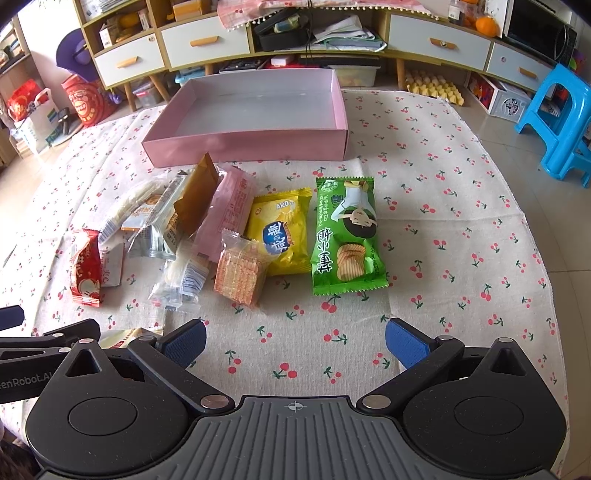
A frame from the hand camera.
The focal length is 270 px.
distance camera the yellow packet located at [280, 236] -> ~23.3 cm
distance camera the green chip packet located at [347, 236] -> ~20.7 cm
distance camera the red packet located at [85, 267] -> ~21.4 cm
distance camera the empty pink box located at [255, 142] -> ~29.4 cm
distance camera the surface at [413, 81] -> ~101.2 cm
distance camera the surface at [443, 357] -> ~7.3 cm
